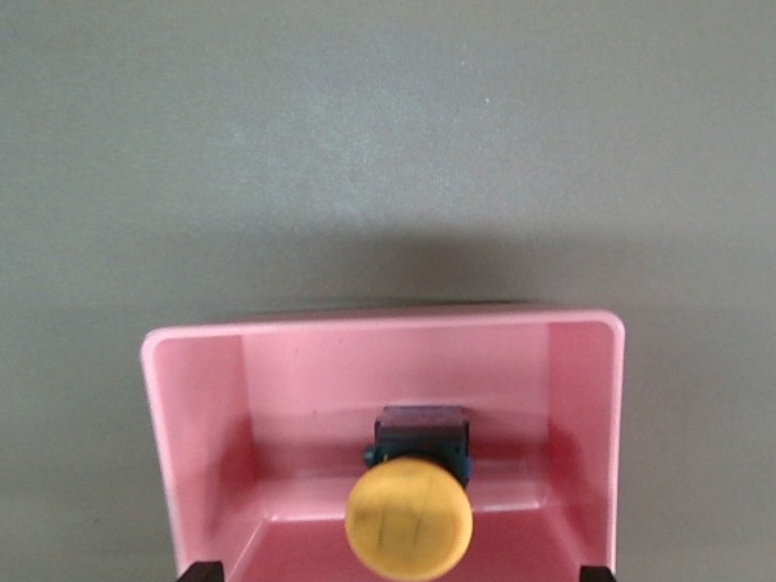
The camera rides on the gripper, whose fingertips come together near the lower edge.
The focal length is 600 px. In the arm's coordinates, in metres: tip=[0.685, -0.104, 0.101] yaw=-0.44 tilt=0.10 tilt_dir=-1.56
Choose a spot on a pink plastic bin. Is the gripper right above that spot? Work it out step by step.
Pink plastic bin: pixel (265, 406)
Where the gripper would land: (408, 546)
Error right in the picture ≈ -0.060 m
Error up in the picture ≈ 0.022 m
Picture right, in the arm's axes = (cos(yaw), sin(yaw)) = (cos(-0.44), sin(-0.44)) = (0.905, -0.426)
Picture up, in the arm's axes = (-sin(yaw), cos(yaw)) = (0.426, 0.905)
Move = error right × picture right + error up × picture up = -0.060 × (0.905, -0.426) + 0.022 × (0.426, 0.905) = (-0.045, 0.045) m
Goal = tip + move = (0.685, -0.104) + (-0.045, 0.045) = (0.640, -0.059) m
Length of the move = √((-0.045)² + 0.045²) = 0.064 m
Lined up (within 0.02 m)? 0.064 ≥ 0.02, so no
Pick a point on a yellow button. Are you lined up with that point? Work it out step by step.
Yellow button: pixel (406, 506)
Where the gripper would land: (408, 546)
Error right in the picture ≈ 0.000 m
Error up in the picture ≈ 0.012 m
Picture right, in the arm's axes = (cos(yaw), sin(yaw)) = (cos(-0.44), sin(-0.44)) = (0.905, -0.426)
Picture up, in the arm's axes = (-sin(yaw), cos(yaw)) = (0.426, 0.905)
Move = error right × picture right + error up × picture up = 0.000 × (0.905, -0.426) + 0.012 × (0.426, 0.905) = (0.005, 0.011) m
Goal = tip + move = (0.685, -0.104) + (0.005, 0.011) = (0.690, -0.093) m
Length of the move = √(0.005² + 0.011²) = 0.012 m
Lined up (within 0.02 m)? 0.012 < 0.02, so yes
